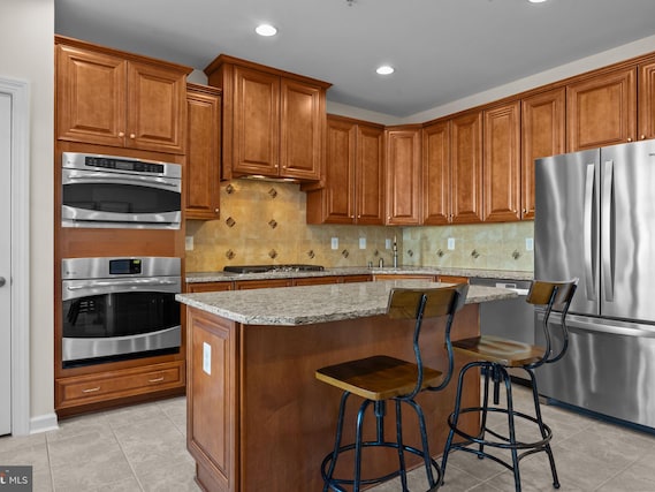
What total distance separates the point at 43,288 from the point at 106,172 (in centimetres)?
85

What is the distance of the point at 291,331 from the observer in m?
1.83

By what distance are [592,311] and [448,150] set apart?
2.22 meters

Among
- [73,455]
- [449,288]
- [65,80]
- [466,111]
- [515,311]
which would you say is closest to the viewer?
[449,288]

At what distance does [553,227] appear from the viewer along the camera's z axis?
3237 millimetres

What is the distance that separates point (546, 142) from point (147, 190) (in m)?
3.24

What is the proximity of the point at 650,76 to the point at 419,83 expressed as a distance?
1.85 m

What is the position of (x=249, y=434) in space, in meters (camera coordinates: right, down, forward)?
(-0.31, 0.74, 1.72)

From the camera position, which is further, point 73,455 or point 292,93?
point 292,93

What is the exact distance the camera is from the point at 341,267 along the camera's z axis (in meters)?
4.90

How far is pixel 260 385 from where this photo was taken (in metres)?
1.74

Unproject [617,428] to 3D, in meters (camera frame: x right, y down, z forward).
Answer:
(1.86, 1.17, 2.86)

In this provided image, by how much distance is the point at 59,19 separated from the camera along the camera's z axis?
3061 mm

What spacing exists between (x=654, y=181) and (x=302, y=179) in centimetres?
272

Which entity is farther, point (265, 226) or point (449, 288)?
point (265, 226)

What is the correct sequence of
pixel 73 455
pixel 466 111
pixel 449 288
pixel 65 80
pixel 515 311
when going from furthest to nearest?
pixel 466 111
pixel 515 311
pixel 65 80
pixel 73 455
pixel 449 288

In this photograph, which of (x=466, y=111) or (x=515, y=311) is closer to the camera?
(x=515, y=311)

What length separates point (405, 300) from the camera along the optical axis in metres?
1.54

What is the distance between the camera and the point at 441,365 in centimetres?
238

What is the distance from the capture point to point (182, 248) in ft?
10.9

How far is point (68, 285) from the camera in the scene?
2841 mm

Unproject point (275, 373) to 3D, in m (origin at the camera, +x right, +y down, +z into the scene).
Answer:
(-0.21, 0.52, 1.79)

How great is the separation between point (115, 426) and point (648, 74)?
4340mm
